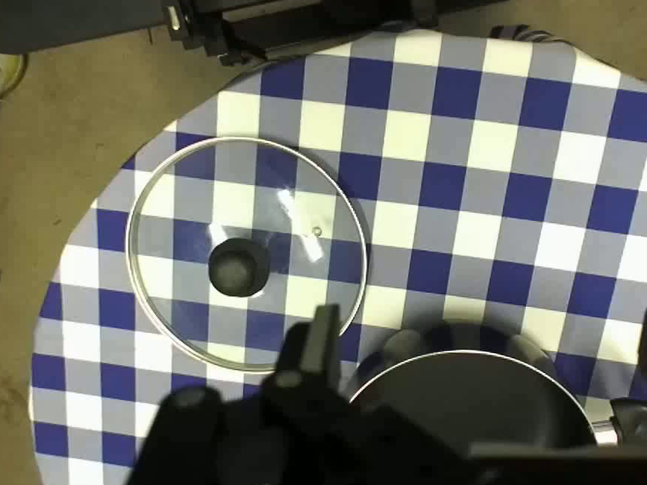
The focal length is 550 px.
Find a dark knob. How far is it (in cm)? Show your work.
Position in the image: (239, 263)
Endpoints: (208, 267), (269, 267)
Size in the image = 269 - 208 = 61 px
Actual size: about 5.5 cm
Depth = focal length * actual size / size in the image = 550 * 5.5 / 61 = 49.6 cm
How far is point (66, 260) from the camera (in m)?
0.579
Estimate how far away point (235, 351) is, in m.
0.588
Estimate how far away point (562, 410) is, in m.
0.518
